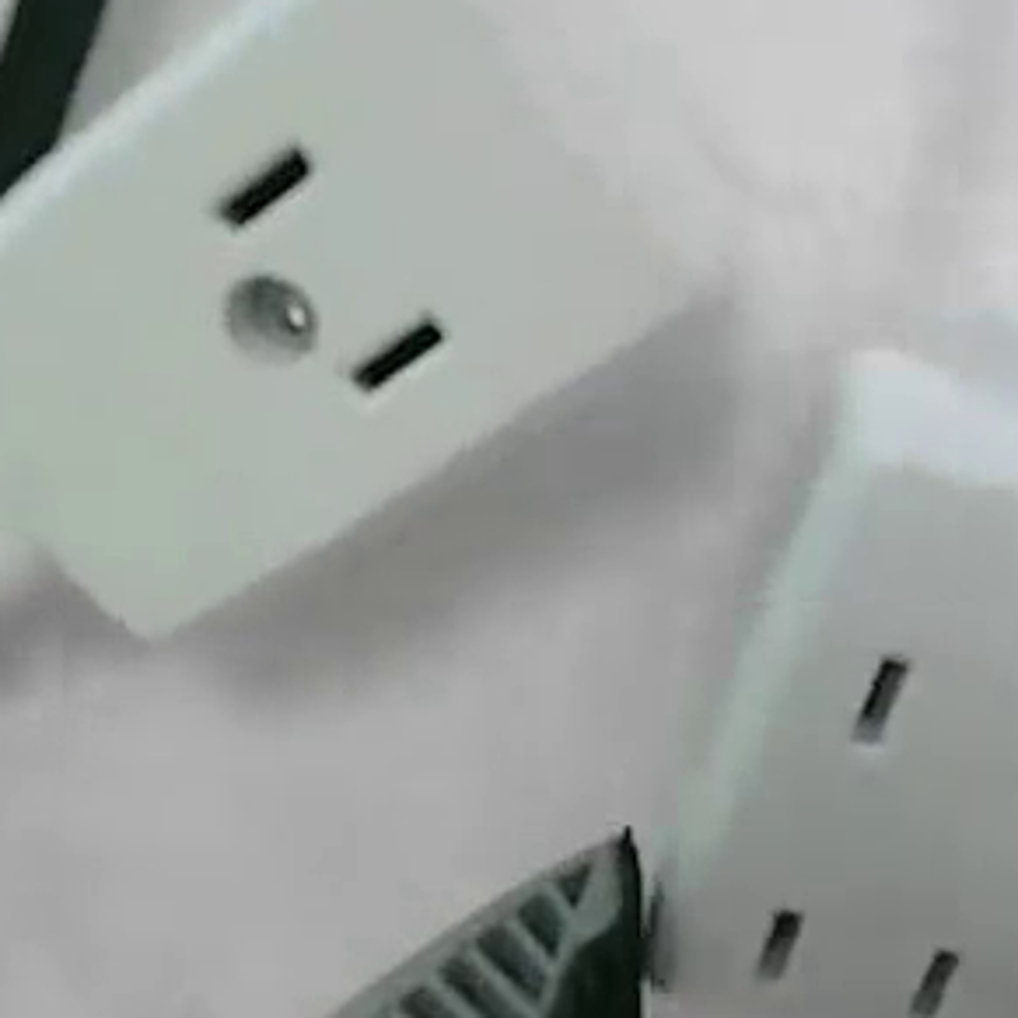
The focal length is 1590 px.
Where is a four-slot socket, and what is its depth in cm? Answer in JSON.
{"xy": [967, 711], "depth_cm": 10.6}
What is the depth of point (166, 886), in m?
0.13
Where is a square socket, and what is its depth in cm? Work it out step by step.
Location: (281, 309)
Opposite edges: (134, 88), (435, 479)
Span in the image = √((435 − 134)² + (479 − 88)²) = 493 px
Actual span ≈ 2.7 cm
Distance = focal length × actual span / span in the image = 1590 × 2.7 / 493 = 8.7 cm
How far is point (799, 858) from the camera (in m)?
0.11
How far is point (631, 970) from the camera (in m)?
0.12
